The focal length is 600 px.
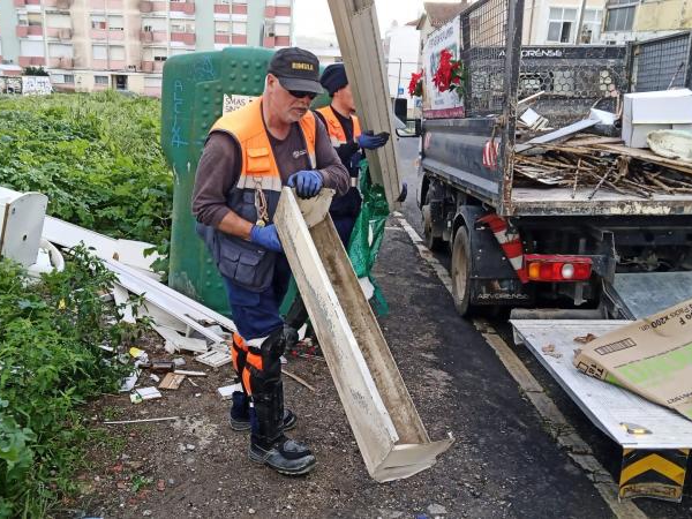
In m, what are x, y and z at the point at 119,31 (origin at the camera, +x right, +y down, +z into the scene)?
(-21.79, -21.89, 56.94)

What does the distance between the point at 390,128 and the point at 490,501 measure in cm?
284

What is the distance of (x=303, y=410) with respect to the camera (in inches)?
149

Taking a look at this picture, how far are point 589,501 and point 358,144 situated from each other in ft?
9.42

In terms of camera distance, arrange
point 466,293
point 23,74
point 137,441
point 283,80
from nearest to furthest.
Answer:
1. point 283,80
2. point 137,441
3. point 466,293
4. point 23,74

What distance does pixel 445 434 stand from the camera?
3.66 m

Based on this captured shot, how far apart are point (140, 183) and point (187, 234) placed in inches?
95.8

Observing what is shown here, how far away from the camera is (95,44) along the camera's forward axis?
5682 centimetres

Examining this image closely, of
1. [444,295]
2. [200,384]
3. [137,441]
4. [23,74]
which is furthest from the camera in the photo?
[23,74]

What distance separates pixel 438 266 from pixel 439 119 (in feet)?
5.59

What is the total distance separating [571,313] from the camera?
4.29 m

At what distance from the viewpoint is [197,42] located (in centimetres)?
5842

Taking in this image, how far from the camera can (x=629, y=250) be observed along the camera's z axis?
4.61 meters

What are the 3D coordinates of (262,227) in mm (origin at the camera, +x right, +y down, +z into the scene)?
(-396, -150, 2835)

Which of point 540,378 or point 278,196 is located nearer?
point 278,196

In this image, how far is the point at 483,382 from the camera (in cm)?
435

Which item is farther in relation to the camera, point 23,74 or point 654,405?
point 23,74

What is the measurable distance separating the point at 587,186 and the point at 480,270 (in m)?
1.02

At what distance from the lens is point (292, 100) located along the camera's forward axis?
9.18ft

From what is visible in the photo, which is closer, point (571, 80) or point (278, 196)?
point (278, 196)

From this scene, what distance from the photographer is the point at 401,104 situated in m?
6.68

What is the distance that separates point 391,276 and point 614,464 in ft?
11.9

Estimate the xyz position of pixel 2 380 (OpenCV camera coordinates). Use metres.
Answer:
(-1.60, 0.56, 2.73)
